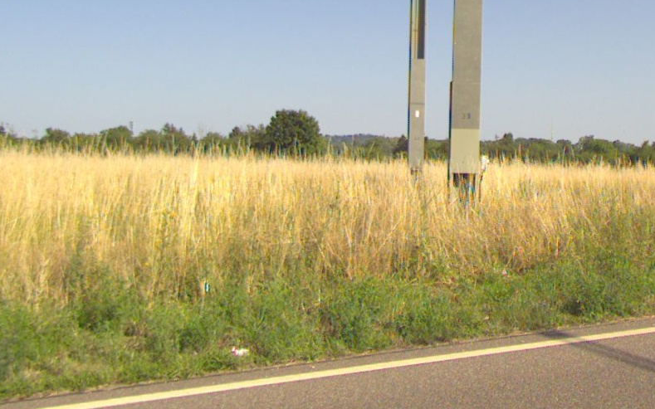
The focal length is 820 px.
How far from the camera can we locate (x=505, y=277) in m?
7.74

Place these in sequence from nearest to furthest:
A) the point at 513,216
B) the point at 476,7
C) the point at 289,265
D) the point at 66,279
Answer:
the point at 66,279
the point at 289,265
the point at 513,216
the point at 476,7

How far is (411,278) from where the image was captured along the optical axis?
7642mm

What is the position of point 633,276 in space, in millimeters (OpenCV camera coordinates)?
(3074, 703, 7997)

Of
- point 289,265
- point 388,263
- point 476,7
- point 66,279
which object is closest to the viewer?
point 66,279

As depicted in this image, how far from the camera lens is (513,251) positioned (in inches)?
338

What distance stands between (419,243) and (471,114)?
2.84 meters

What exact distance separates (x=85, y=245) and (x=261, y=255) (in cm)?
153

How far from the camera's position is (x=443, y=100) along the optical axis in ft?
33.9

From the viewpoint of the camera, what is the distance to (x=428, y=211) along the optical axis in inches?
339

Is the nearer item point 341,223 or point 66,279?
point 66,279

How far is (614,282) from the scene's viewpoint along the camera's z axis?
7.21 metres

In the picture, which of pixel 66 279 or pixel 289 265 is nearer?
pixel 66 279

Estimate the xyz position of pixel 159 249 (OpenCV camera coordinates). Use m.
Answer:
(-1.40, 0.36, 7.23)

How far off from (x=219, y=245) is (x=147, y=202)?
0.81m

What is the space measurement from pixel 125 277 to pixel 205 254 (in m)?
0.67

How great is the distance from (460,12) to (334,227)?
3815 millimetres

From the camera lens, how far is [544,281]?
704 centimetres

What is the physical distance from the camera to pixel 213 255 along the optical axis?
7.69 metres

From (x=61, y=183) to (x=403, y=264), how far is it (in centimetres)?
386

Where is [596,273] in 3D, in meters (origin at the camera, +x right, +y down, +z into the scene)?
(2.69, 0.67, 7.99)

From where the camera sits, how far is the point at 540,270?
795 cm

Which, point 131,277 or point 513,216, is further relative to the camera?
point 513,216
